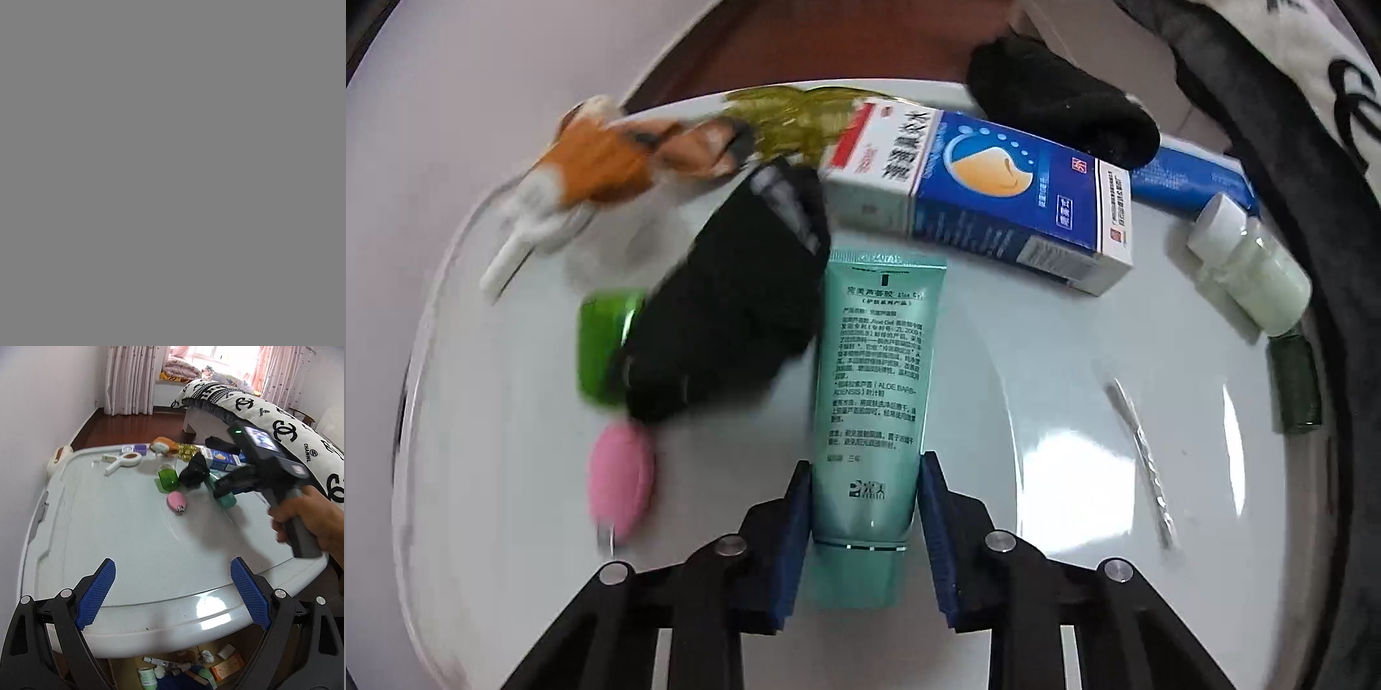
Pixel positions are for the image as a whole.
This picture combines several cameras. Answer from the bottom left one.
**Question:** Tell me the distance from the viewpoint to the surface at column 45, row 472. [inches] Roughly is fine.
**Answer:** It's about 23 inches away.

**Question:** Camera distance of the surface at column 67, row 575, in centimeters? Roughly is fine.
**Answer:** That's 18 centimeters.

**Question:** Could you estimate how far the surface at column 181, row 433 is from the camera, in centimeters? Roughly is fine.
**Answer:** 140 centimeters from the camera.

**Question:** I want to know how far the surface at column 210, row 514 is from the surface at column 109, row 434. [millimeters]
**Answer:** Just about 1386 millimeters.

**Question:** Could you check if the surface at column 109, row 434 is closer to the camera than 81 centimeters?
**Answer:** No.

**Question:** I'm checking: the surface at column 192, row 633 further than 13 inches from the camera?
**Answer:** No.

